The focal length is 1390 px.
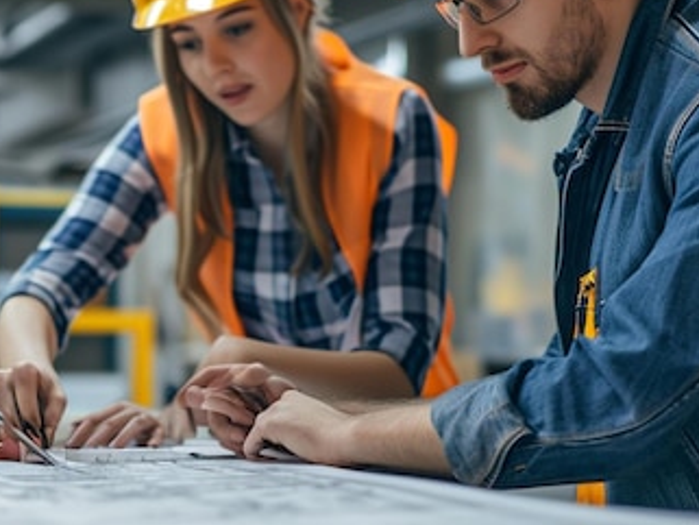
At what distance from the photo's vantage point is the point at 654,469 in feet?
4.78

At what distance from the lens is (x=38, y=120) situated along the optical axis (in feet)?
38.2

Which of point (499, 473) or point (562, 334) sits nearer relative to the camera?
point (499, 473)

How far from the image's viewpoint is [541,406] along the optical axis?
4.22 feet

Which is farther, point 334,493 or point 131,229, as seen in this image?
point 131,229

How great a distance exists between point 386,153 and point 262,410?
597 millimetres

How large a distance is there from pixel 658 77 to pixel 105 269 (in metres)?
1.09

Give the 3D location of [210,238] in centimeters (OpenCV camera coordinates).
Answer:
(-22, -4, 221)

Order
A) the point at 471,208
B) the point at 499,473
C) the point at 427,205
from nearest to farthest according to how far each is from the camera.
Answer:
the point at 499,473
the point at 427,205
the point at 471,208

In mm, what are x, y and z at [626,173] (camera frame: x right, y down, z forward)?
(286, -93, 1464)

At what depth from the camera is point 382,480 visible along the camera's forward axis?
120 centimetres

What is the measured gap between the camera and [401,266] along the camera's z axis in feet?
6.65

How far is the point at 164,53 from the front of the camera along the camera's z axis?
220 cm

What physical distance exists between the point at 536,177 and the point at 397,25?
1011mm

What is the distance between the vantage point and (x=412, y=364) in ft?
6.49

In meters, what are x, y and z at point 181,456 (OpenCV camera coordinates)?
(-0.19, 0.22, 1.57)

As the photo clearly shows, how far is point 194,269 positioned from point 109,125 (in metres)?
8.18

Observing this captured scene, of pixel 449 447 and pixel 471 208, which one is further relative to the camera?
pixel 471 208

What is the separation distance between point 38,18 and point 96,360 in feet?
19.5

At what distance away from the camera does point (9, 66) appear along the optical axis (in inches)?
453

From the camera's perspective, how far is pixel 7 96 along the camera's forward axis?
467 inches

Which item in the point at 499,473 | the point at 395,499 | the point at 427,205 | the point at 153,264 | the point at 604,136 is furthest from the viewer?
the point at 153,264

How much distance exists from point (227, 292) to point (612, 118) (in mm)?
872
